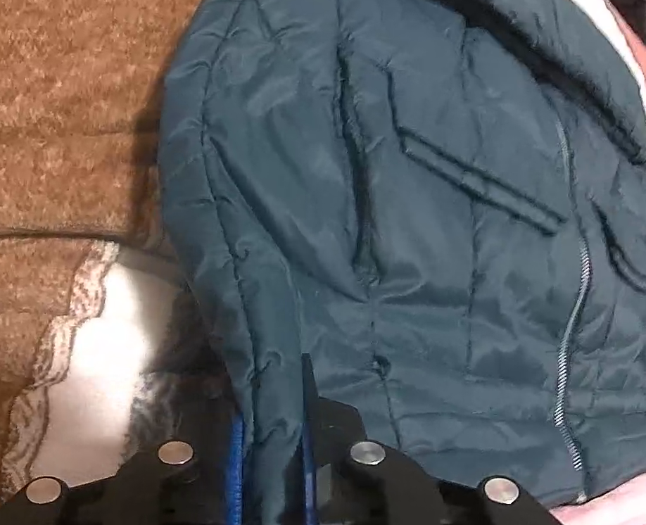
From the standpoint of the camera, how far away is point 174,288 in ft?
0.532

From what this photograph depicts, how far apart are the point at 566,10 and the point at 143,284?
16.27 inches

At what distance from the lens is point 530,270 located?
20.8 centimetres

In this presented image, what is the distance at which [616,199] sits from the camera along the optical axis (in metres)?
0.307

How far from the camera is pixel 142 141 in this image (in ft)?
0.593

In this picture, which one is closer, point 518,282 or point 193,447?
point 193,447

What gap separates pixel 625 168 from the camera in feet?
1.148

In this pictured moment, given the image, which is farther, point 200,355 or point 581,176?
point 581,176

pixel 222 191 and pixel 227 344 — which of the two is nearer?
pixel 227 344

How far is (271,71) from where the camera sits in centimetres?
17.1

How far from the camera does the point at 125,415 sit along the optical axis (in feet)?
0.406

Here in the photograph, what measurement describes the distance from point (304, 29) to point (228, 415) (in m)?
0.169

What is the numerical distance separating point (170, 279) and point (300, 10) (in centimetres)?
13.9

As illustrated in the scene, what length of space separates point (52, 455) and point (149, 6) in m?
0.220

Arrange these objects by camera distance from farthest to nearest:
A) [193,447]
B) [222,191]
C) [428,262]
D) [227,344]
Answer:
[428,262] → [222,191] → [227,344] → [193,447]

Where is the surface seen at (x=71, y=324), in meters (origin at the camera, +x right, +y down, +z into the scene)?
(-0.089, 0.023, 0.137)

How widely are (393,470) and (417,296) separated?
108mm

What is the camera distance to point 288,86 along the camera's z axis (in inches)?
6.76

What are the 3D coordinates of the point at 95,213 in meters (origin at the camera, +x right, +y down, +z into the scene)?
(-0.091, -0.020, 0.159)

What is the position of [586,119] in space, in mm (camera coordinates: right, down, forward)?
(236, -123, 320)

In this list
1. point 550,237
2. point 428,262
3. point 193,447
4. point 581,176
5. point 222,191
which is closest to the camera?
point 193,447

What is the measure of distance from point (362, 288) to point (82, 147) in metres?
0.133

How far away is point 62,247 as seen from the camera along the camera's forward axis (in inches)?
5.98
